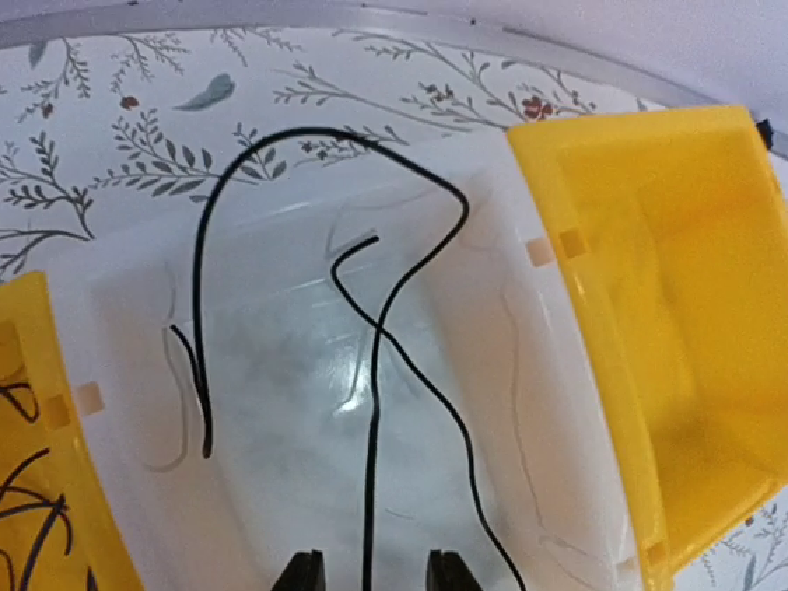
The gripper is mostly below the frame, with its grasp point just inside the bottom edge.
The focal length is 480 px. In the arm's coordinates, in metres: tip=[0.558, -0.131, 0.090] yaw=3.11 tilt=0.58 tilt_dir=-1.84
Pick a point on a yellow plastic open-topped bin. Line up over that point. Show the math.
Yellow plastic open-topped bin: pixel (664, 209)
Going straight down, the gripper lands at: (344, 492)
Offset right in the image ≈ 0.144 m
Offset up in the image ≈ 0.119 m
Image right, in the arm's axes = (cos(yaw), sin(yaw)) = (cos(3.11), sin(3.11)) = (-1.000, 0.032)
Image up, in the arm's axes = (-sin(yaw), cos(yaw)) = (-0.032, -1.000)
Move = offset right × image right + offset up × image up = 0.144 × (-1.000, 0.032) + 0.119 × (-0.032, -1.000) = (-0.148, -0.114) m
New position = tip + move = (0.558, -0.131) + (-0.148, -0.114) = (0.410, -0.245) m
Length of the move = √((-0.148)² + (-0.114)²) = 0.187 m
Lined up to begin with (within 0.02 m)? 0.187 ≥ 0.02, so no
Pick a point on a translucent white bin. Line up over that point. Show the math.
Translucent white bin: pixel (213, 528)
Going straight down, the gripper lands at: (344, 492)
Offset right in the image ≈ -0.051 m
Offset up in the image ≈ -0.016 m
Image right, in the arm's axes = (cos(yaw), sin(yaw)) = (cos(3.11), sin(3.11)) = (-1.000, 0.032)
Image up, in the arm's axes = (-sin(yaw), cos(yaw)) = (-0.032, -1.000)
Move = offset right × image right + offset up × image up = -0.051 × (-1.000, 0.032) + (-0.016) × (-0.032, -1.000) = (0.052, 0.014) m
New position = tip + move = (0.558, -0.131) + (0.052, 0.014) = (0.610, -0.117) m
Length of the move = √(0.052² + 0.014²) = 0.054 m
Lined up to begin with (within 0.02 m)? 0.054 ≥ 0.02, so no
